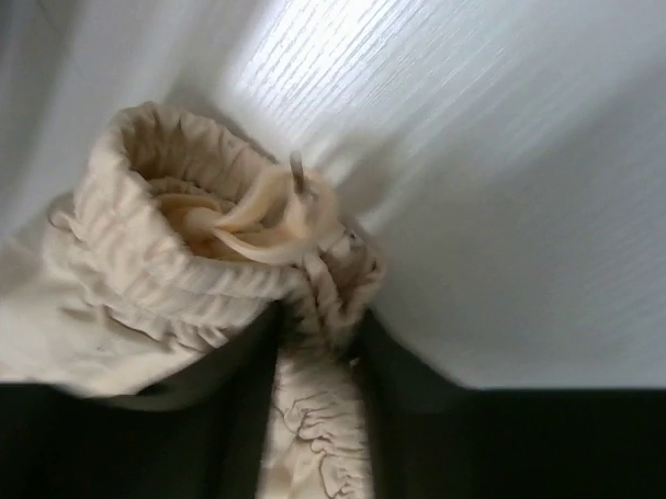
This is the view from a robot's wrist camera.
Relative to the camera, the spot at pixel (599,356) sits at a depth of 126mm.
From where the picture was taken, the spot at pixel (244,249) is about 113mm away.
Straight-line distance, the spot at pixel (373,285) to the spot at pixel (198,231): 51mm.
